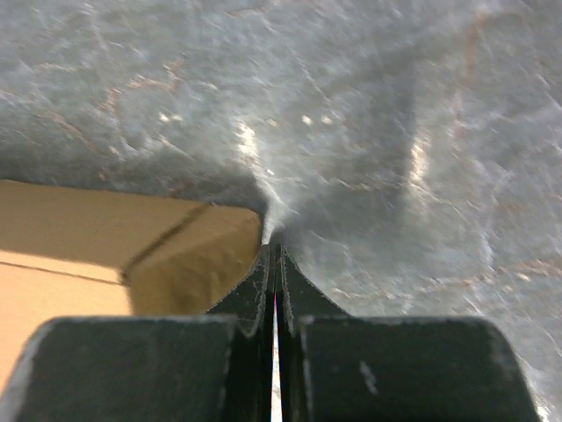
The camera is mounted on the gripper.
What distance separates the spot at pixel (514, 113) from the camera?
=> 0.113 m.
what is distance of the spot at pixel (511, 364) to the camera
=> 0.032 m.
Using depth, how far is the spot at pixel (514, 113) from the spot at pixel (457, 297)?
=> 0.073 m.
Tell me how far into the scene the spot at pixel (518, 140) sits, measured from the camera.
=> 0.115 m.
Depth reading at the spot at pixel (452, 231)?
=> 0.131 m.
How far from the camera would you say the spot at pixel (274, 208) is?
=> 0.146 m.
